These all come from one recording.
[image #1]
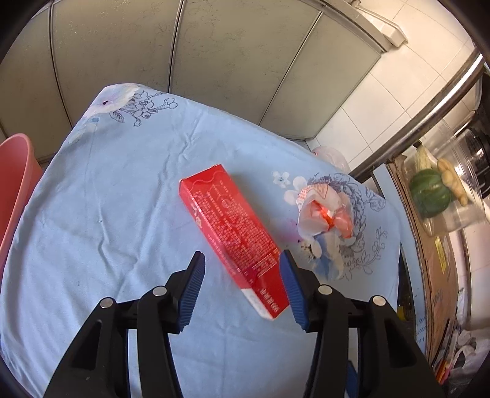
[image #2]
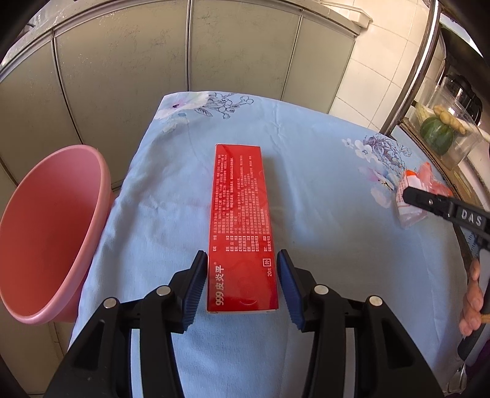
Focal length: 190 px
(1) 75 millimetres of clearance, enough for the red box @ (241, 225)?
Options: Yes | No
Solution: Yes
